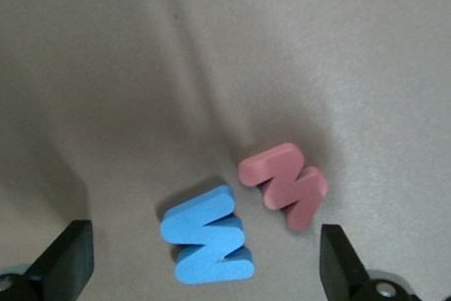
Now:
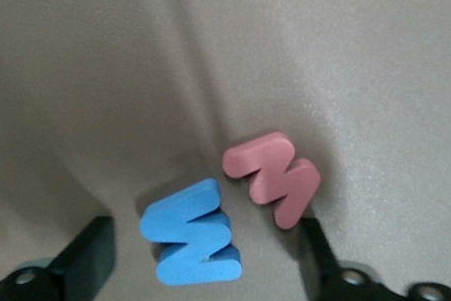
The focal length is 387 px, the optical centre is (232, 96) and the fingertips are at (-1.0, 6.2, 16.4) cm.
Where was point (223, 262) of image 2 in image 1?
[237, 262]
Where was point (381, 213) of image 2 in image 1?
[383, 217]
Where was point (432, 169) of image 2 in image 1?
[430, 177]
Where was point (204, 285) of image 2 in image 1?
[218, 284]
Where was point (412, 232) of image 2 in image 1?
[412, 235]
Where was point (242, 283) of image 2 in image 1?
[253, 282]
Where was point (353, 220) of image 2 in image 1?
[357, 224]
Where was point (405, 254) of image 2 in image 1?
[405, 255]
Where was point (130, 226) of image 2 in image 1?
[148, 229]
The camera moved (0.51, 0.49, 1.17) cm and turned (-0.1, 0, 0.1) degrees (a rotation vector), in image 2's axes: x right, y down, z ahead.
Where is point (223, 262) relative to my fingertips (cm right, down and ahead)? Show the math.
In image 1: (237, 262)
Lens distortion: small
With the camera's turn undone = (237, 262) rotated by (0.1, 0, -0.1) degrees = (237, 261)
Shift in x = 237 − 223 = 14 px
Pixels from centre = 237 − 232 = 5 px
Depth = (focal length × move right − pixels from centre × move ahead) / shift = (387 × 0.51 − 5 × 1.17) / 14 = (197.37 − 5.85) / 14 = 191.52 / 14 = 13.7 cm
Right of the camera = (x − centre x) × depth / focal length = (223 − 232) × 13.7 / 387 = -0.3 cm
Down from the camera = (y − centre y) × depth / focal length = (262 − 96) × 13.7 / 387 = 5.9 cm
Offset = (right, down, depth) − fingertips = (-0.3, 5.9, 13.7) − (-1.0, 6.2, 16.4) = (0.7, -0.3, -2.7) cm
Between the fingers? maybe
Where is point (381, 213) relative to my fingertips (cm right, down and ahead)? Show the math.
In image 1: (383, 217)
Lens distortion: small
With the camera's turn undone = (383, 217) rotated by (0.1, 0, -0.1) degrees = (383, 216)
Shift in y = 216 − 213 = 3 px, too small to triangulate
Depth by eye ≈ 14.8 cm
Right of the camera = (x − centre x) × depth / focal length = (381 − 232) × 14.8 / 387 = 5.7 cm
Down from the camera = (y − centre y) × depth / focal length = (213 − 96) × 14.8 / 387 = 4.5 cm
Offset = (right, down, depth) − fingertips = (5.7, 4.5, 14.8) − (-1.0, 6.2, 16.4) = (6.7, -1.7, -1.6) cm
Between the fingers? no
